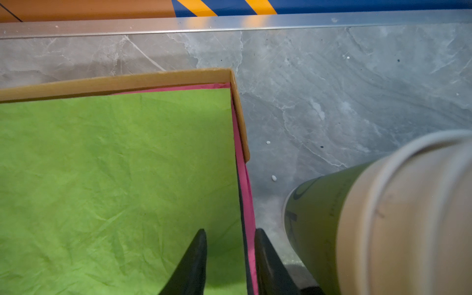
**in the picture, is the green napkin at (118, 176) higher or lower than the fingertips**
Higher.

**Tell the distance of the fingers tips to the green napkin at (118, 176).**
8.5 cm.

